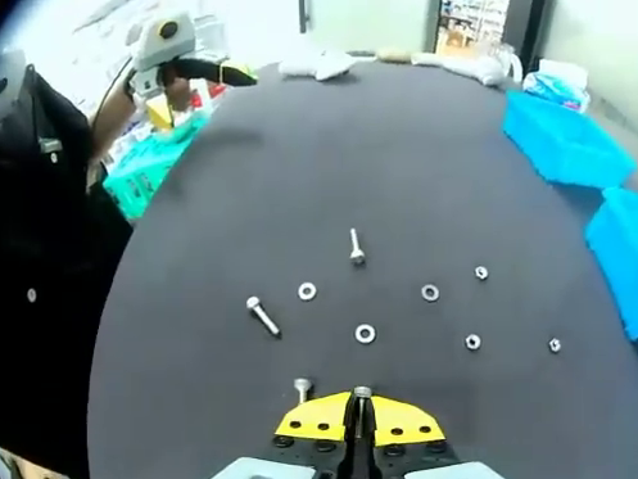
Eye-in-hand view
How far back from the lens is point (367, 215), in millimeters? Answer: 186 millimeters, roughly.
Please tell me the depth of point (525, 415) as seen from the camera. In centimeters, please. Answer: Estimated at 8.7 centimeters.
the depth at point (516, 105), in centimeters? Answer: Maybe 22.0 centimeters.
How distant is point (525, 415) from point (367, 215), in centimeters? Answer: I'd say 16.1 centimeters.
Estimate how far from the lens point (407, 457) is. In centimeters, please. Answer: The depth is 5.2 centimeters.
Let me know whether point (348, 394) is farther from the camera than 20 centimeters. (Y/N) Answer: N.
